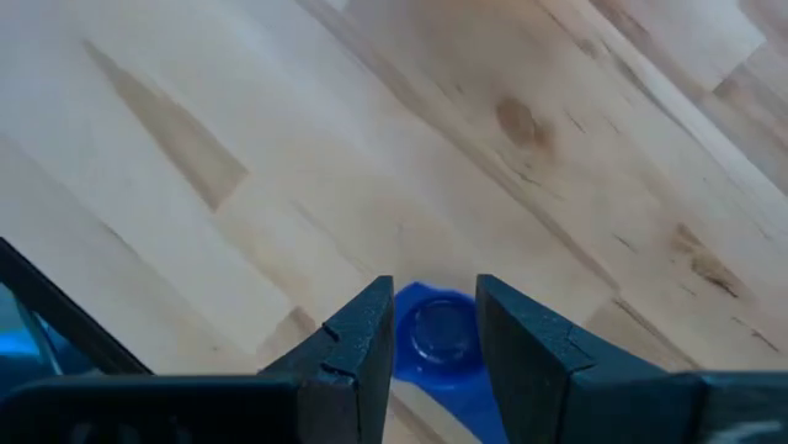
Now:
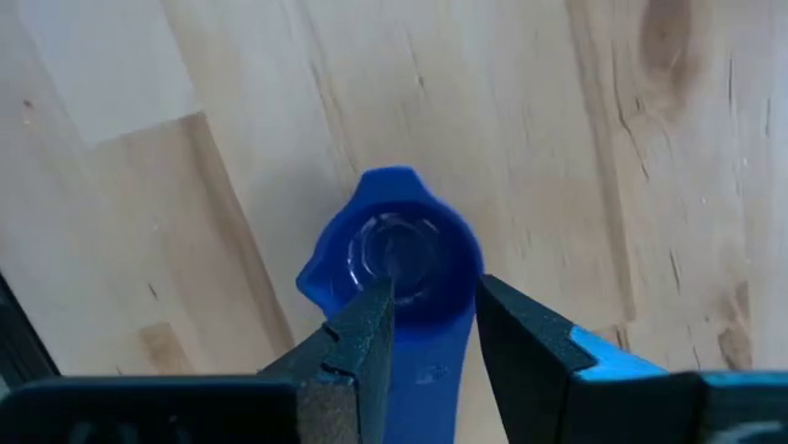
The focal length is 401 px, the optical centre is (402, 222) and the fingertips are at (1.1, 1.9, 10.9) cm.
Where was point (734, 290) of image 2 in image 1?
[676, 232]
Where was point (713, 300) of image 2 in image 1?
[667, 246]
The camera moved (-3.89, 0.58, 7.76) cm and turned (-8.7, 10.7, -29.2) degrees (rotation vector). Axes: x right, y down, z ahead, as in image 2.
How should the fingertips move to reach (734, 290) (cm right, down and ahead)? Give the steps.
In image 1: (676, 232)
Lens distortion: small
Without the rotation = (676, 232) rotated by (8.7, -10.7, 29.2) degrees = (557, 276)
Shift in x = 557 - 734 = -177 px
Pixels from centre = 557 - 402 = 155 px
Depth = (focal length × move right - pixels from centre × move ahead) / shift = (401 × (-3.89) - 155 × 7.76) / (-177) = (-1559.89 - 1202.8) / (-177) = -2762.69 / (-177) = 15.6 cm
Right of the camera ≈ 13.1 cm
Down from the camera ≈ 2.7 cm
From the fingertips = (right, down, depth) - fingertips = (13.1, 2.7, 15.6) - (1.1, 1.9, 10.9) = (12.0, 0.8, 4.7) cm
Is that point where the fingertips would close? no
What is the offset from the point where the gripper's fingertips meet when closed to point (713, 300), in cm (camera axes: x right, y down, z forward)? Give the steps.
In image 1: (667, 246)
Lens distortion: small
Without the rotation = (667, 246) rotated by (8.7, -10.7, 29.2) degrees = (544, 283)
Shift in x = 544 - 713 = -169 px
Pixels from centre = 544 - 402 = 142 px
Depth = (focal length × move right - pixels from centre × move ahead) / shift = (401 × (-3.89) - 142 × 7.76) / (-169) = (-1559.89 - 1101.92) / (-169) = -2661.81 / (-169) = 15.8 cm
Right of the camera = (x - centre x) × depth / focal length = (713 - 402) × 15.8 / 401 = 12.3 cm
Down from the camera = (y - centre y) × depth / focal length = (300 - 222) × 15.8 / 401 = 3.1 cm
From the fingertips = (right, down, depth) - fingertips = (12.3, 3.1, 15.8) - (1.1, 1.9, 10.9) = (11.2, 1.2, 4.9) cm
Is that point where the fingertips would close? no
